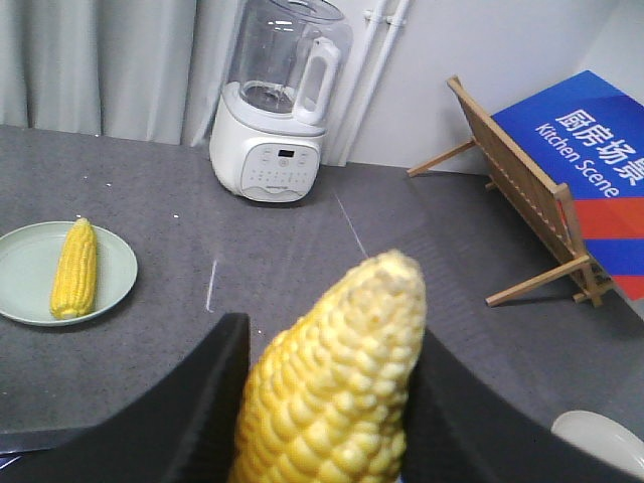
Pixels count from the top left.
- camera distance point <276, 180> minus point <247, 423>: 83.6cm.
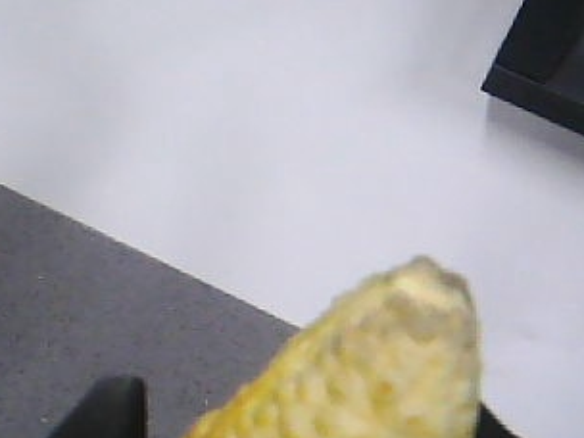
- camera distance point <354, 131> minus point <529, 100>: 13.1cm.
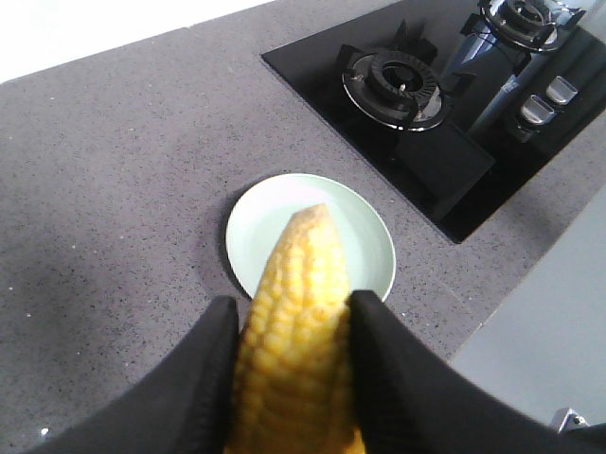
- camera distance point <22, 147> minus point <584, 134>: -28.2cm.
